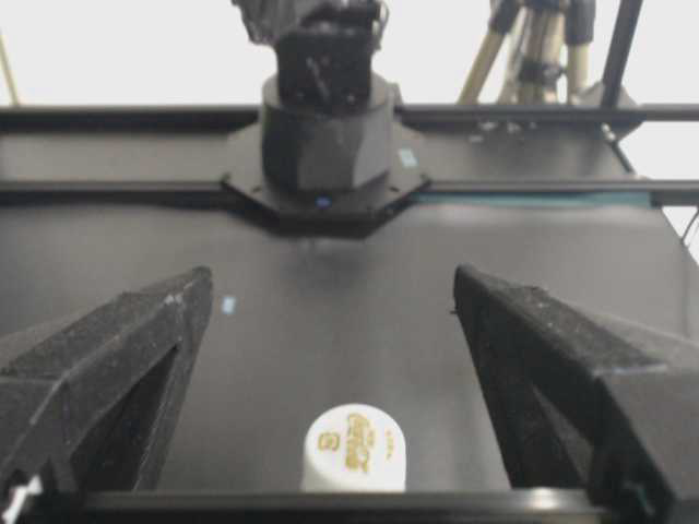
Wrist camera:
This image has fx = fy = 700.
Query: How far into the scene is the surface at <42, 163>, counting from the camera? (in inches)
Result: About 25.7 inches.
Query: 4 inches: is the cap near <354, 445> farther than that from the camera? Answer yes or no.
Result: Yes
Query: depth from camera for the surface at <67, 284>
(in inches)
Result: About 20.1 inches.
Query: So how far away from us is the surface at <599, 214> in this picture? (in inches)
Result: 24.0 inches.
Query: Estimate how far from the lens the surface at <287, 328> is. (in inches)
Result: Estimated at 18.8 inches.
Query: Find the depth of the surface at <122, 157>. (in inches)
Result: Close to 26.2 inches.
